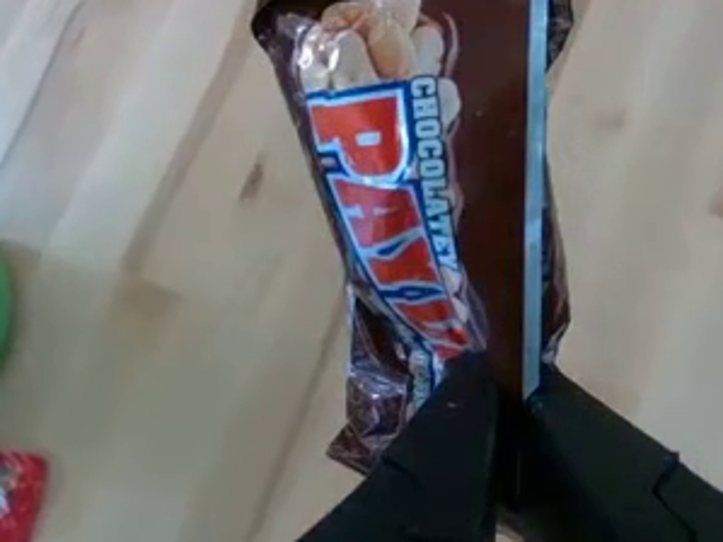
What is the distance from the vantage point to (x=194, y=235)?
40.4 centimetres

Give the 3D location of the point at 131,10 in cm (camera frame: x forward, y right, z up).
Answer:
(45.1, -12.8, 14.7)

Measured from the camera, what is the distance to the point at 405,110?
0.306 feet

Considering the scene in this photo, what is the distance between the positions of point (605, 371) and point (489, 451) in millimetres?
283

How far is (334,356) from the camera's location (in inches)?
14.61

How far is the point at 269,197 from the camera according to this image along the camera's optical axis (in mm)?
400

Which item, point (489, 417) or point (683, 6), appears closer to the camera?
point (489, 417)

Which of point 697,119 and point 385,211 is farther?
point 697,119

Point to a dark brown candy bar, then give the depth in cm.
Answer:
[426,180], 9.6 cm

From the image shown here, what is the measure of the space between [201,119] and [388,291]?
1.110 ft

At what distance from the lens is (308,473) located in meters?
0.360

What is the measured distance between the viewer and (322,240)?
388 mm

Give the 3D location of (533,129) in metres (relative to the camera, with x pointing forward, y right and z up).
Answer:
(0.090, 0.020, 0.017)

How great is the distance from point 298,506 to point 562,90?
0.768ft

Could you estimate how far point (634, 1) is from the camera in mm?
384

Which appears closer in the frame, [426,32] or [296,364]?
[426,32]

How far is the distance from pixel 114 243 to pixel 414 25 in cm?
34.9

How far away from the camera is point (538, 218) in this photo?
9.4cm
